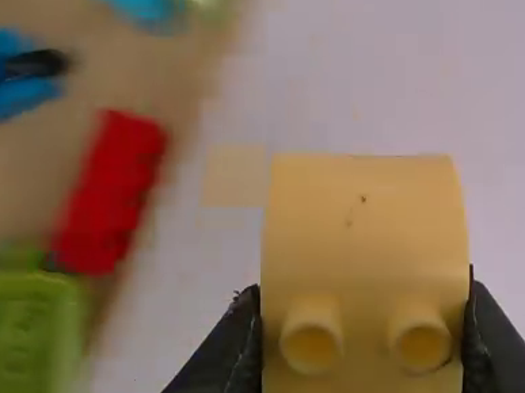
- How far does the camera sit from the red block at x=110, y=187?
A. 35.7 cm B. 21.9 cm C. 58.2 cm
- B. 21.9 cm
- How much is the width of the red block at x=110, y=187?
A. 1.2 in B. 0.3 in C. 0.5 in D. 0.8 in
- A. 1.2 in
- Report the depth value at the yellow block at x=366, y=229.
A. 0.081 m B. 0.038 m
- A. 0.081 m
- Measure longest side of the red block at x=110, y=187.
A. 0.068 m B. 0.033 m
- A. 0.068 m
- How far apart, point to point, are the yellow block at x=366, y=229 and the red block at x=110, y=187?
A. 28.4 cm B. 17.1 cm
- B. 17.1 cm
